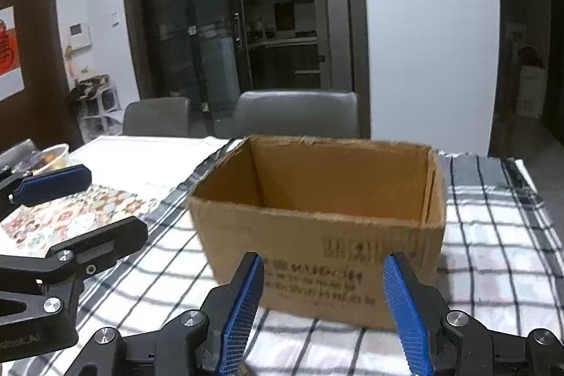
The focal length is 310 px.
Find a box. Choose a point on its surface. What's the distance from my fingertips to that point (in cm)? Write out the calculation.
Where the fingertips would meet: at (326, 261), depth ≈ 12.9 cm
Box: at (340, 219), depth ≈ 22.9 cm
Ahead = object depth - fingertip depth = 22.9 - 12.9 = 10.0 cm
Right of the fingertips ≈ 1.1 cm
Down from the fingertips ≈ -0.5 cm
Distance = √(ahead² + right² + down²) = √(10.0² + 1.1² + (-0.5)²) = 10.1 cm
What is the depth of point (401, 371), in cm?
24.9
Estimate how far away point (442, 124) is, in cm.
137.0
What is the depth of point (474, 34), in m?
1.12
